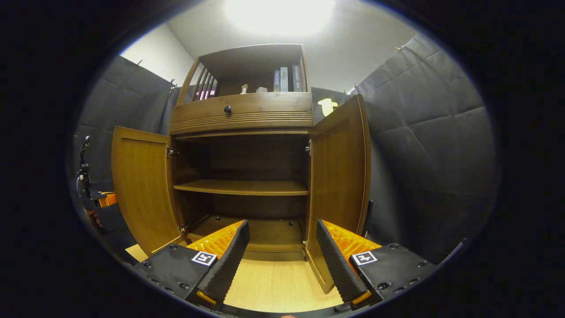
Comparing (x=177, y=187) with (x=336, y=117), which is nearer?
(x=336, y=117)

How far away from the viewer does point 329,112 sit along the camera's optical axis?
50.04 inches

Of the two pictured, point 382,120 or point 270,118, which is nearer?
point 270,118

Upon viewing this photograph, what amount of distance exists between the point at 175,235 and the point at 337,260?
0.59 metres

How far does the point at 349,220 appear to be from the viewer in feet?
0.61

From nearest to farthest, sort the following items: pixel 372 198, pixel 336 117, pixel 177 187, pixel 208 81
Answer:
pixel 336 117, pixel 177 187, pixel 208 81, pixel 372 198

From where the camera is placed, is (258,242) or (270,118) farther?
(258,242)

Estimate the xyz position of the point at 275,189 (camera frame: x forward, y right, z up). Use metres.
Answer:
(0.471, -0.027, -0.105)

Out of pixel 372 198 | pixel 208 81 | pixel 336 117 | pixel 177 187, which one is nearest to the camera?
pixel 336 117

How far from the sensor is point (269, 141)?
2.395 ft

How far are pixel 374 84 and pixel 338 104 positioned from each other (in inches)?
20.78

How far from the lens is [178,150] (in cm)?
45.2

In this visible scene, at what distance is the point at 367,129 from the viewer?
160mm

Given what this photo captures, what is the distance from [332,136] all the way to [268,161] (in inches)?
19.73

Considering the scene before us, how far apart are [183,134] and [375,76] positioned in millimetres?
1320

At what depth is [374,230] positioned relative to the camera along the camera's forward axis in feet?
2.60

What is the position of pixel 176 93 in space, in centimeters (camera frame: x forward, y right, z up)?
(92.8, -104.6, 76.2)

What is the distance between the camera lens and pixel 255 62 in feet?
2.04

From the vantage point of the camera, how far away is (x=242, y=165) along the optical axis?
0.73 meters

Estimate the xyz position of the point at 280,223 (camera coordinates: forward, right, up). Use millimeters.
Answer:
(735, -20, -394)

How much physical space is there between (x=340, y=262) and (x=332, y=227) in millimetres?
57

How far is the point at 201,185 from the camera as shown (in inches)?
18.99

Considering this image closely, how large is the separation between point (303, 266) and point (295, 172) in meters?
0.53
